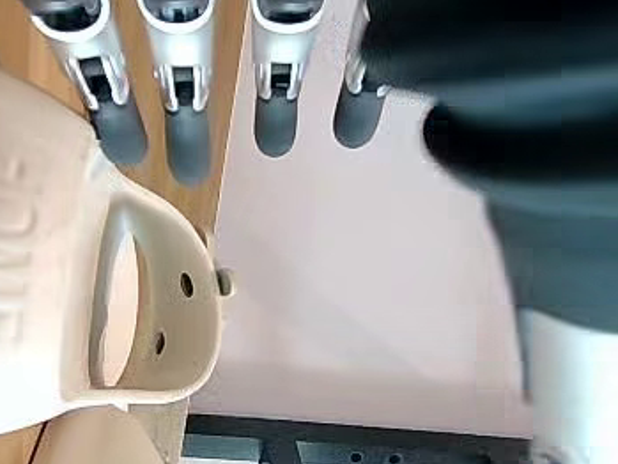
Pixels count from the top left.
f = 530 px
Question: Estimate the distance between the camera and point (45,241). (Unit: mm) Return JSON.
Answer: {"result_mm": 91}

Question: How far off is point (110,114) from point (68,144) in mm? Return JSON.
Answer: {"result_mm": 22}

Question: Can you tell how far point (540,300) is from the camera in mm? Return JSON.
Answer: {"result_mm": 67}

